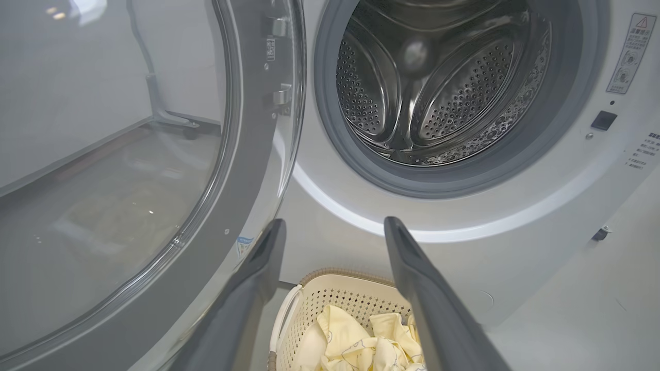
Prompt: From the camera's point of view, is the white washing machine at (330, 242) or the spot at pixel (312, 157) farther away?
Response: white washing machine at (330, 242)

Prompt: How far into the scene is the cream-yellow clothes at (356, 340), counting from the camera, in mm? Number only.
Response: 422

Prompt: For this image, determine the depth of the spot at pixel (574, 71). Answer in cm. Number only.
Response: 25.2

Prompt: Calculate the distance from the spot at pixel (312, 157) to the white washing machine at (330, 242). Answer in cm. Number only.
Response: 15.5

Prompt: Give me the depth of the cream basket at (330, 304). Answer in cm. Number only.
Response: 46.0

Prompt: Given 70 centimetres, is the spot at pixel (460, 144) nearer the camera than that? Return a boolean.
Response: true

